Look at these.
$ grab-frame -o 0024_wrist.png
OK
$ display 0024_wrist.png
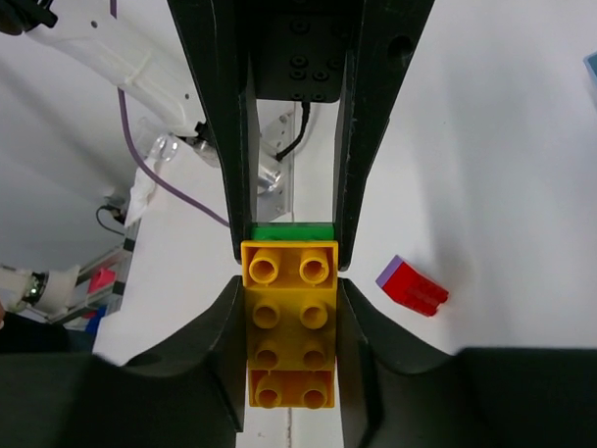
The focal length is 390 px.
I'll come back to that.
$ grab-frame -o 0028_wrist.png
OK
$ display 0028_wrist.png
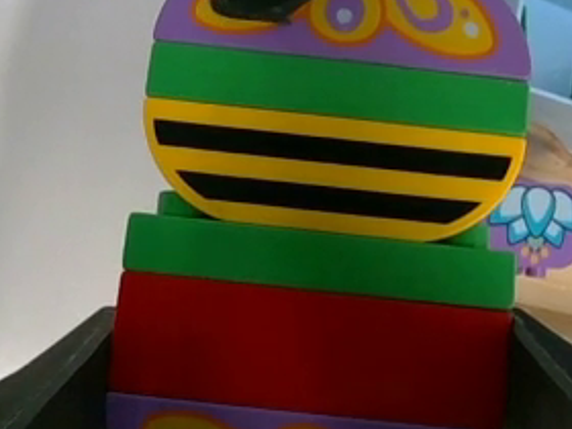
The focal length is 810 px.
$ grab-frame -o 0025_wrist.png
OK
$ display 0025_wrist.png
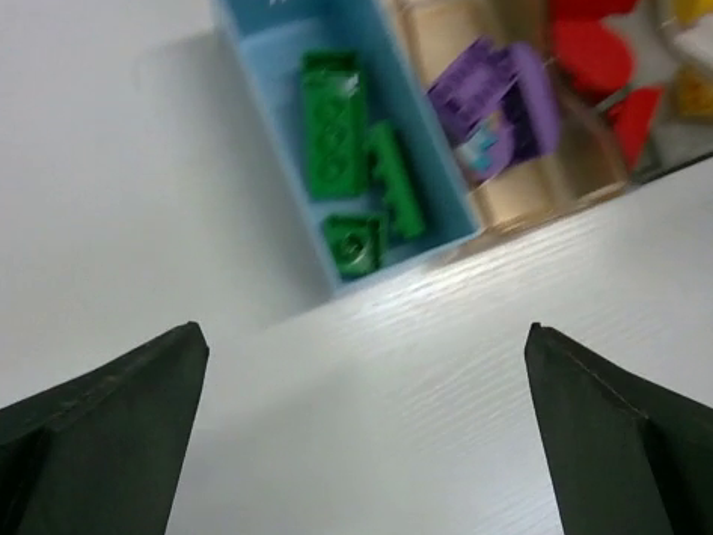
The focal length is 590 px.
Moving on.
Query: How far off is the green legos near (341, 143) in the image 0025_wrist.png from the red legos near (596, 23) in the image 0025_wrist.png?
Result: The direct distance between the red legos near (596, 23) in the image 0025_wrist.png and the green legos near (341, 143) in the image 0025_wrist.png works out to 170 millimetres.
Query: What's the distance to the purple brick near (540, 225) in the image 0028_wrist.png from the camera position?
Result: The picture puts the purple brick near (540, 225) in the image 0028_wrist.png at a depth of 351 millimetres.
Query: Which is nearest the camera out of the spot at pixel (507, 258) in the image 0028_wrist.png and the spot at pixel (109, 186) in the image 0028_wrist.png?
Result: When the spot at pixel (507, 258) in the image 0028_wrist.png and the spot at pixel (109, 186) in the image 0028_wrist.png are compared by distance to the camera, the closer is the spot at pixel (507, 258) in the image 0028_wrist.png.
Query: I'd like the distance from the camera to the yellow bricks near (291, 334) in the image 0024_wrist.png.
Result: The picture puts the yellow bricks near (291, 334) in the image 0024_wrist.png at a depth of 131 millimetres.
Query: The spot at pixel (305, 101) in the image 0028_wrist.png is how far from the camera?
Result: The camera sees the spot at pixel (305, 101) in the image 0028_wrist.png at a depth of 122 millimetres.
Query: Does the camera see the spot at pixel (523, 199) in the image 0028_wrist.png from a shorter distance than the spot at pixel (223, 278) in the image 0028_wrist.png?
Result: no
